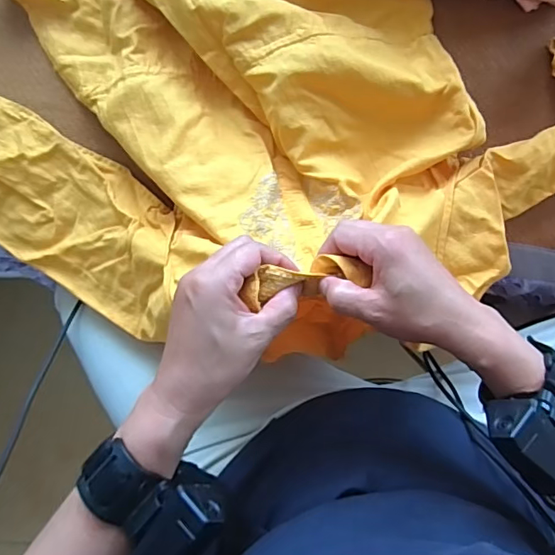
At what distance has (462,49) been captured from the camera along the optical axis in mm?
508

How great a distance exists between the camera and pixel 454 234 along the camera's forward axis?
0.462 metres

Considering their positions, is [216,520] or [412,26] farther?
[412,26]

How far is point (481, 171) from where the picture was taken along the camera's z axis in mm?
462

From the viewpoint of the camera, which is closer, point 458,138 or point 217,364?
point 217,364

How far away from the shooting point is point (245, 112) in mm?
530

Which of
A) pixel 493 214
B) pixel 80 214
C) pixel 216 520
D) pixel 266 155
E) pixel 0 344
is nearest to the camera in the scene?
pixel 216 520

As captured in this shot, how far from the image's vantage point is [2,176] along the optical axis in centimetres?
57.0

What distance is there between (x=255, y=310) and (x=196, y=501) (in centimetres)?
11.7

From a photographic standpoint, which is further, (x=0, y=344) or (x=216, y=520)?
(x=0, y=344)

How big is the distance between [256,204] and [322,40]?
7.09 inches

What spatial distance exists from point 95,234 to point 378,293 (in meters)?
0.361

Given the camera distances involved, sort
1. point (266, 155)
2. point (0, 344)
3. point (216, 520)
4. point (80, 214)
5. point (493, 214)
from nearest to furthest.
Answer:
point (216, 520) < point (493, 214) < point (266, 155) < point (80, 214) < point (0, 344)

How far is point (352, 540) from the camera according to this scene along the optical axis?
0.304m

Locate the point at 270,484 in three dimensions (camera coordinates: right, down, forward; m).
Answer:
(-0.001, 0.167, 0.430)

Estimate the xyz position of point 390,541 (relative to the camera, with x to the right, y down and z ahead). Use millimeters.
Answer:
(67, 147, 289)

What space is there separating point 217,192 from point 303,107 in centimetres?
12.4

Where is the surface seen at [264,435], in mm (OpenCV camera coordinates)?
(-7, 147, 494)

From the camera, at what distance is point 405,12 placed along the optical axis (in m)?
0.500

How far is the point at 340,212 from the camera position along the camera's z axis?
0.483 m

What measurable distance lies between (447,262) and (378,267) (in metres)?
0.177

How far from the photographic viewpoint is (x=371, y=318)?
12.87 inches

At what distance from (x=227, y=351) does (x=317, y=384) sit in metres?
0.248
